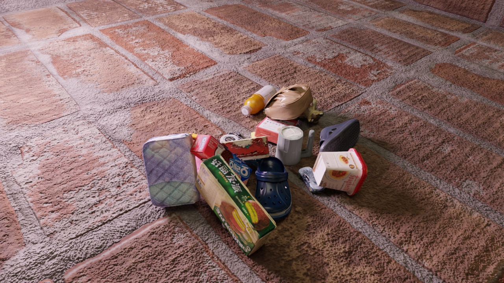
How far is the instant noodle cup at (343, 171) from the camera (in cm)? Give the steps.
Endpoints: (312, 171), (367, 171)
True span ≈ 16.0 cm
Span in the image = 367 - 312 = 55 px
Focal length ≈ 360 px
Distance from the camera = focal length · true span / span in the image = 360 · 16.0 / 55 = 104.7 cm
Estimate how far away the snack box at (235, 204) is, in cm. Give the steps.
Endpoints: (201, 162), (265, 241)
True span ≈ 25.4 cm
Span in the image = √((265 - 201)² + (241 - 162)²) = 102 px
Distance from the camera = focal length · true span / span in the image = 360 · 25.4 / 102 = 89.6 cm
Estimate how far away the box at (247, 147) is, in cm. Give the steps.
Endpoints: (220, 142), (268, 144)
True span ≈ 14.9 cm
Span in the image = √((268 - 220)² + (144 - 142)²) = 48 px
Distance from the camera = focal length · true span / span in the image = 360 · 14.9 / 48 = 111.8 cm
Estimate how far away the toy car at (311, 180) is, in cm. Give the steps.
Endpoints: (302, 167), (319, 193)
True span ≈ 9.2 cm
Span in the image = √((319 - 302)² + (193 - 167)²) = 31 px
Distance from the camera = focal length · true span / span in the image = 360 · 9.2 / 31 = 106.8 cm
